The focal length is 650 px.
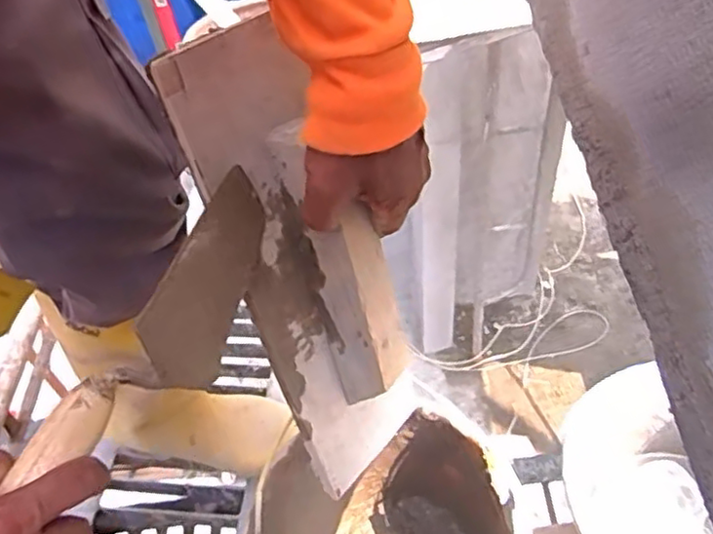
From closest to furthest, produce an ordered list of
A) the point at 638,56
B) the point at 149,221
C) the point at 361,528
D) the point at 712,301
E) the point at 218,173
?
the point at 712,301, the point at 638,56, the point at 218,173, the point at 149,221, the point at 361,528

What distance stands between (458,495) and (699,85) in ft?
2.022

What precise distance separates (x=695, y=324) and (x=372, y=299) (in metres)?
0.261

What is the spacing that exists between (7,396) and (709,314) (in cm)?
112.9

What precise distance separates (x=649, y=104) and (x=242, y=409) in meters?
0.677

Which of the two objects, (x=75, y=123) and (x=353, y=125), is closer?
(x=353, y=125)

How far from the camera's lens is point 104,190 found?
49.2 cm

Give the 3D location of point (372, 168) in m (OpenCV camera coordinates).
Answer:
(0.010, -0.060, 0.395)

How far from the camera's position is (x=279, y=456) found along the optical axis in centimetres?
69.5

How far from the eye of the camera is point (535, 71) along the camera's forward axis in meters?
2.359

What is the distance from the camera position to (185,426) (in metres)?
0.817

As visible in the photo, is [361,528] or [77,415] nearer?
[77,415]

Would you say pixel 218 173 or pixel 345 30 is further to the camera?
pixel 218 173

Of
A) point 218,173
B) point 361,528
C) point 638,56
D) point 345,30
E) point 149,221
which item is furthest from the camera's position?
point 361,528

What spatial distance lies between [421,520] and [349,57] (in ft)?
2.099

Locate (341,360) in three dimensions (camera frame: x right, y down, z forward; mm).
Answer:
(-12, 79, 550)

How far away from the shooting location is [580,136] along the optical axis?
402mm

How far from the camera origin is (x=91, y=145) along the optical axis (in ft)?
1.553

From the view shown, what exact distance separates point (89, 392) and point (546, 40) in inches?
15.36

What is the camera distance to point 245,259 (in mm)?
455

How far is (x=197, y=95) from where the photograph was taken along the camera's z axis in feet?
1.340

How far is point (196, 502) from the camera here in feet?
2.843

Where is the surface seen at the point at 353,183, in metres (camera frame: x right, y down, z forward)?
(-0.002, -0.052, 0.408)
